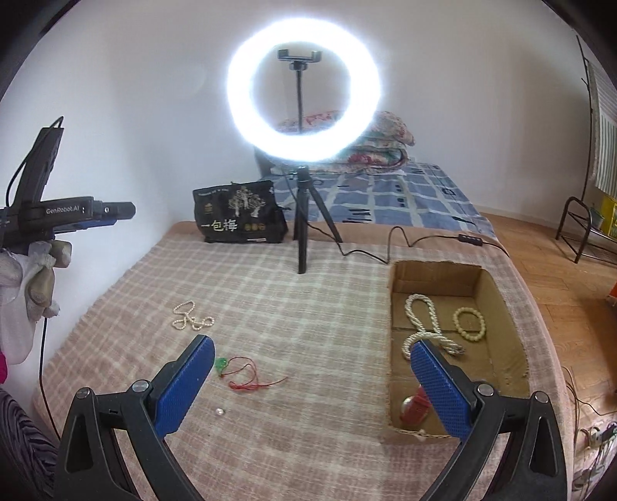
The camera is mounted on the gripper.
Q1. Who's farther from the camera here, pixel 410,293 or pixel 368,83?
A1. pixel 410,293

Q2. Who's farther from the camera here, pixel 125,306 or the stray pearl near 219,411?
A2. pixel 125,306

Q3. Who's farther from the camera here, pixel 439,125 or pixel 350,436?
A3. pixel 439,125

Q4. Who's farther from the camera here, pixel 272,276 or pixel 201,91?
A4. pixel 201,91

Q5. Distance, pixel 368,83 to the stray pearl near 219,411 (inches)? Digits only.
A5. 19.4

Q6. Measure pixel 350,436 to pixel 410,293, straight line. Give it in inches. Digits only.
A6. 9.6

